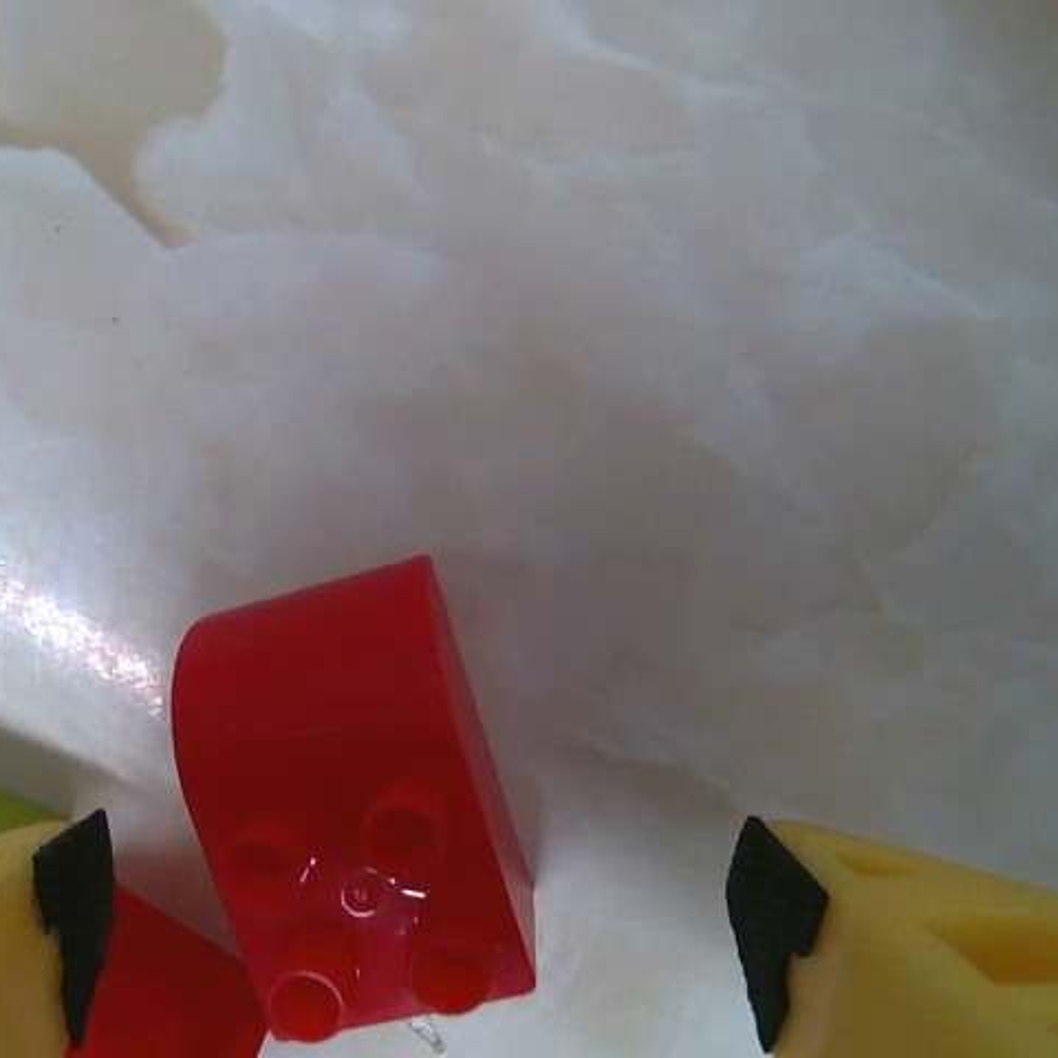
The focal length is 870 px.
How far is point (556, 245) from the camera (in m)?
0.099
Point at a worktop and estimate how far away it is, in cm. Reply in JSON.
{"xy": [702, 331], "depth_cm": 9.9}
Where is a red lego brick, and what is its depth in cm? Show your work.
Location: (347, 772)
Opposite edges: (282, 598), (413, 1015)
Apparent size = √((413 − 282)² + (1015 − 598)²) = 437 px
True size ≈ 4.9 cm
Depth = focal length × true size ÷ apparent size = 870 × 4.9 ÷ 437 = 9.8 cm
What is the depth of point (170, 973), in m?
0.112
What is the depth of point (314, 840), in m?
0.094
